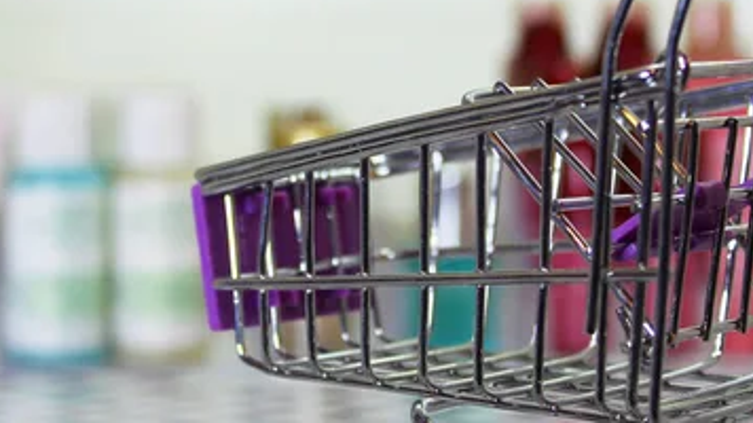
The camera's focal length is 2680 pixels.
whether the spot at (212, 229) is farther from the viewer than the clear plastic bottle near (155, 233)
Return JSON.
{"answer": false}
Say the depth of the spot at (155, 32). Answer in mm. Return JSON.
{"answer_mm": 1059}
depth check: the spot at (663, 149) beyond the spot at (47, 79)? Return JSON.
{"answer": false}
